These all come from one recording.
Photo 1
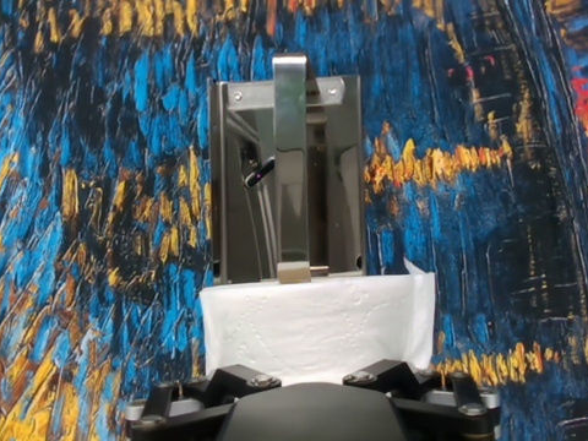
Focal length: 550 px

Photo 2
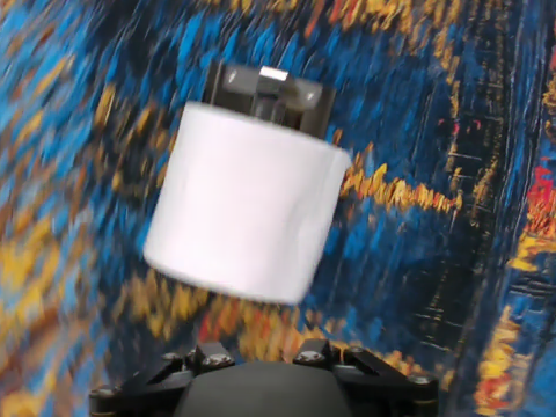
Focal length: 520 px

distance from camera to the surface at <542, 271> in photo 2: 42 centimeters
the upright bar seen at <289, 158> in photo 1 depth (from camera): 32 centimeters
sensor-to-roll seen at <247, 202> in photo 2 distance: 32 centimeters
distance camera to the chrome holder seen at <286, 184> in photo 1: 32 centimeters
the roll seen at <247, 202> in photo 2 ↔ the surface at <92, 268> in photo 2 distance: 19 centimeters
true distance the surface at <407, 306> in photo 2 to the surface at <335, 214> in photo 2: 9 centimeters
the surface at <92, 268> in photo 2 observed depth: 44 centimeters
